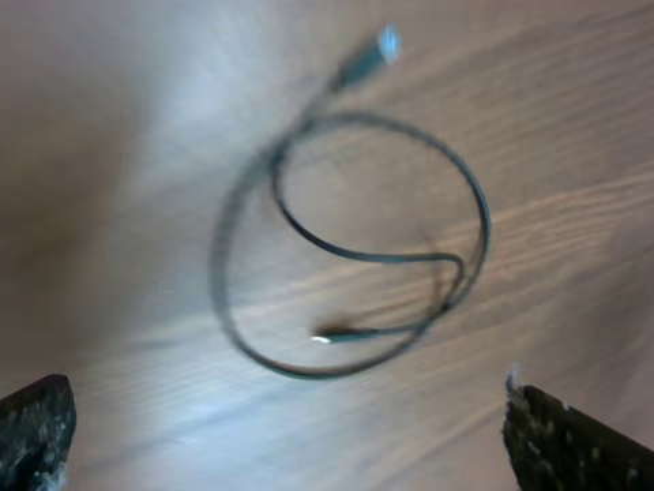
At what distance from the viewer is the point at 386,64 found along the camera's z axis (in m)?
0.271

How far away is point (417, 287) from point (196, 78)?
0.200m

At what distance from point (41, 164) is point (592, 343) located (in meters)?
0.445

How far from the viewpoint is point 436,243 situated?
317 millimetres

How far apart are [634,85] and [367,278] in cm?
25.4

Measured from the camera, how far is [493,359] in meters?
0.367

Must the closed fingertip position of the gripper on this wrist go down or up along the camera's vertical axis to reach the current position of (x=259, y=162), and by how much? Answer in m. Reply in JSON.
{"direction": "up", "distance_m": 0.082}

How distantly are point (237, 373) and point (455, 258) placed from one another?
17.3 cm

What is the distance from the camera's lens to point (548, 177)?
1.115ft

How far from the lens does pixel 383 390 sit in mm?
333

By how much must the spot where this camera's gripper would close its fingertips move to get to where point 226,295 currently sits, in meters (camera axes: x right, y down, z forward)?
(-0.054, -0.003, 0.173)

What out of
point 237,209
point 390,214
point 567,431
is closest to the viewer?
point 567,431

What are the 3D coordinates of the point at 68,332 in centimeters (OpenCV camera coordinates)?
(-14.5, 4.9, 23.8)

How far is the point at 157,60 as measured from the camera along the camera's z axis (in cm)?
22.3

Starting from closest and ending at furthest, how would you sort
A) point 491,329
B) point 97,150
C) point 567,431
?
point 567,431
point 97,150
point 491,329

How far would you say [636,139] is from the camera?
0.364m

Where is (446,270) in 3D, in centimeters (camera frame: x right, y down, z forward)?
(8.5, 1.8, 32.6)

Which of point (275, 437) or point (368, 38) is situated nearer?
point (368, 38)

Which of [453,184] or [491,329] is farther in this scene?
[491,329]

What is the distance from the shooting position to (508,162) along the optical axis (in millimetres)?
323

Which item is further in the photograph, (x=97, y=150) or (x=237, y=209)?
(x=237, y=209)

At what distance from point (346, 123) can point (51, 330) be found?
20.8 cm

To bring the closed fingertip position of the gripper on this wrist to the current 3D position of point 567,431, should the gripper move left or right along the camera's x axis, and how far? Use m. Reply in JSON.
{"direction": "right", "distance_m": 0.049}

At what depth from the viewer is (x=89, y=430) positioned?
256 mm

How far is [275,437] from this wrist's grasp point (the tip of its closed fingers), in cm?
23.7

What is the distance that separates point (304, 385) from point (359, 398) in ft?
0.153

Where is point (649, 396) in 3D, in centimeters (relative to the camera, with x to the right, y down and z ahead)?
(32.1, 15.1, 46.1)
